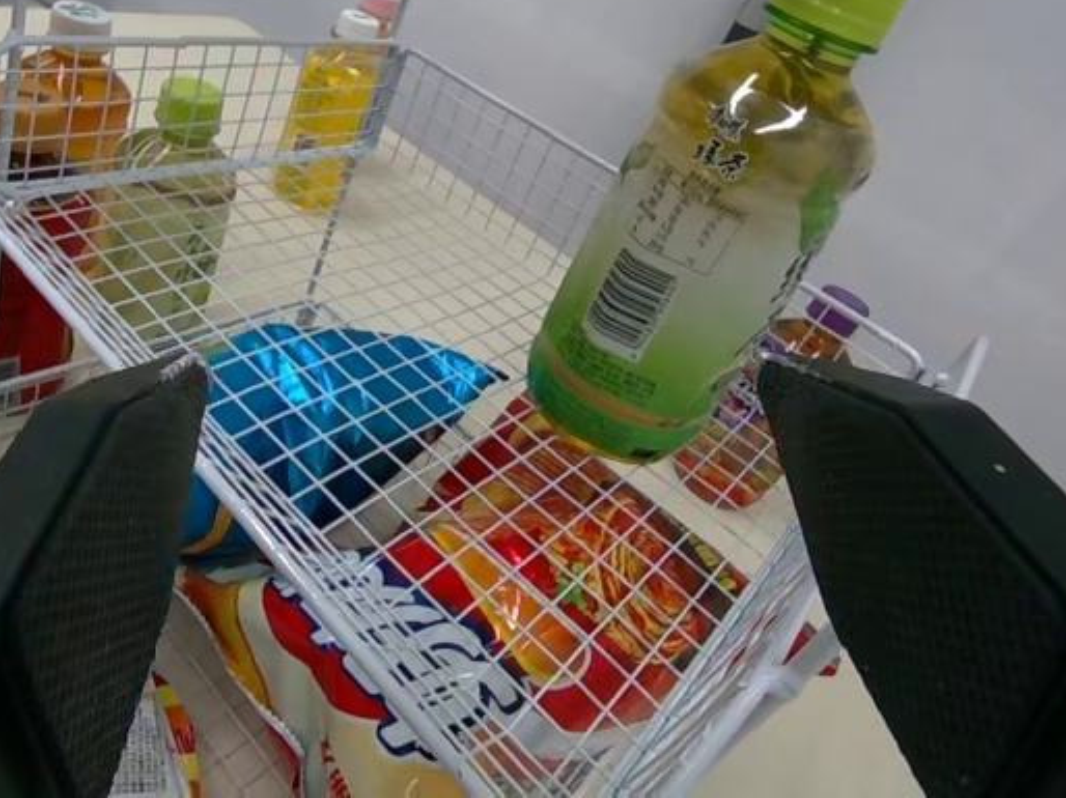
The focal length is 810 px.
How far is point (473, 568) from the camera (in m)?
0.268
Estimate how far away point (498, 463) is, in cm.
31.8
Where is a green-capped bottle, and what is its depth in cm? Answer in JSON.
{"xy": [714, 222], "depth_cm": 20.9}
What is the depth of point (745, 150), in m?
0.199
